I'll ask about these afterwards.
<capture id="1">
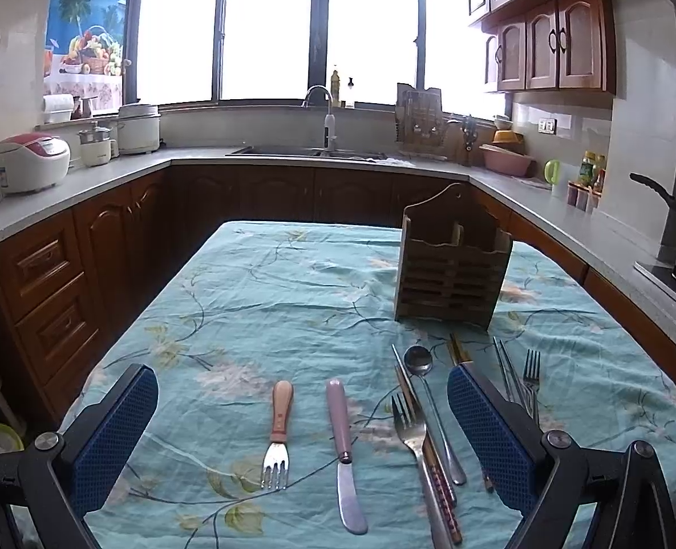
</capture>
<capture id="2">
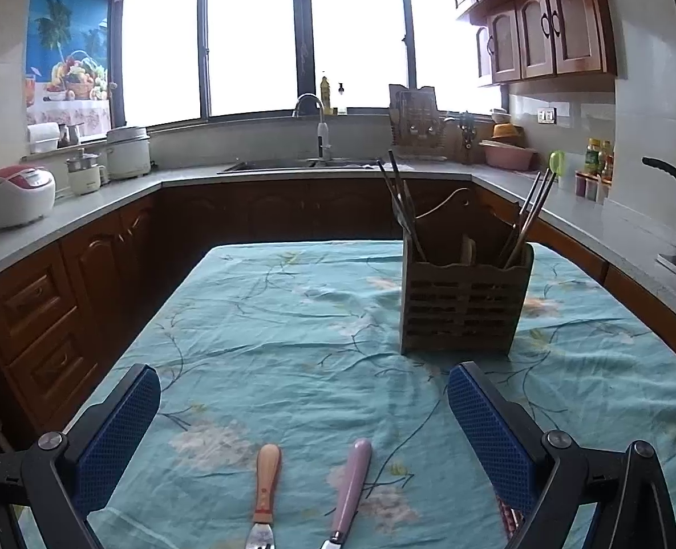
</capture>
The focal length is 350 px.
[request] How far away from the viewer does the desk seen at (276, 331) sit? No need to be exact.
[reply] About 0.5 meters
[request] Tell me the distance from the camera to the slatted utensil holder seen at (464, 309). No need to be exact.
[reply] About 0.4 meters
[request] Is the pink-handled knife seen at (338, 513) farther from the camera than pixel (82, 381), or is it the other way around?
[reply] Pixel (82, 381)
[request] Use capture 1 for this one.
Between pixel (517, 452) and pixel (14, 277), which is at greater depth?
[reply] Pixel (14, 277)
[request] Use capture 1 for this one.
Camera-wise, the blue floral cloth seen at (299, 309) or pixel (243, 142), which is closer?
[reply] The blue floral cloth seen at (299, 309)
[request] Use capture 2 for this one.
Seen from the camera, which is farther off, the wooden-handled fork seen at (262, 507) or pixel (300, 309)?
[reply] Pixel (300, 309)
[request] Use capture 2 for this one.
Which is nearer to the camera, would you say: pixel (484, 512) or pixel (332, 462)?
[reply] Pixel (484, 512)
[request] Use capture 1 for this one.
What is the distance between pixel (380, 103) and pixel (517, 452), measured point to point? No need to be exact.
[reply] About 2.4 meters
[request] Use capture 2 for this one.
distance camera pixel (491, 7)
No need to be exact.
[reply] About 1.5 meters
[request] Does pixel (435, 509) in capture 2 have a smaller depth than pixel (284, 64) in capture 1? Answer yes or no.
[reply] Yes
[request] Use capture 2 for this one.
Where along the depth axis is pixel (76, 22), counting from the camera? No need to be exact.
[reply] About 1.3 meters
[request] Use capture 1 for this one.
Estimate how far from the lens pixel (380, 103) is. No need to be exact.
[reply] About 2.1 meters
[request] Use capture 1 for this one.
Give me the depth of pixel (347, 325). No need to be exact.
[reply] About 0.5 meters
